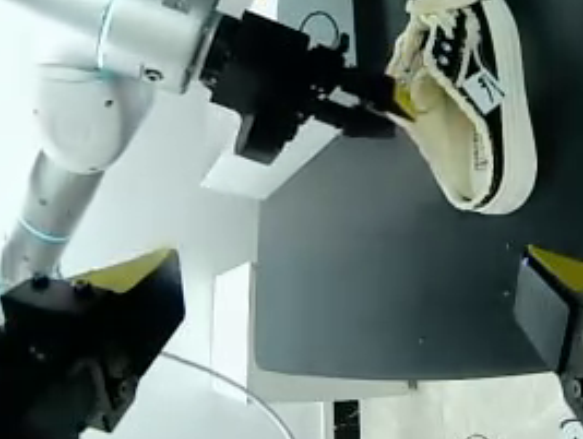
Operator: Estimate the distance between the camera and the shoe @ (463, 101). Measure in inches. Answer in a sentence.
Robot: The z-distance from the camera to the shoe @ (463, 101) is 13.1 inches.
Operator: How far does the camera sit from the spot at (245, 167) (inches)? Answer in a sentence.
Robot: The spot at (245, 167) appears at a camera distance of 31.9 inches.
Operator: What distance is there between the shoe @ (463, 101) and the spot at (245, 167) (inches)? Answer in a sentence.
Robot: distance from the shoe @ (463, 101) to the spot at (245, 167) is roughly 20.7 inches
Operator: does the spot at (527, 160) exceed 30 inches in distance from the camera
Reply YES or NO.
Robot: NO
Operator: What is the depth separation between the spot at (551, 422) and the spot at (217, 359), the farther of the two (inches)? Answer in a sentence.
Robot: The spot at (217, 359) is more remote from the camera than the spot at (551, 422) by 24.5 inches.
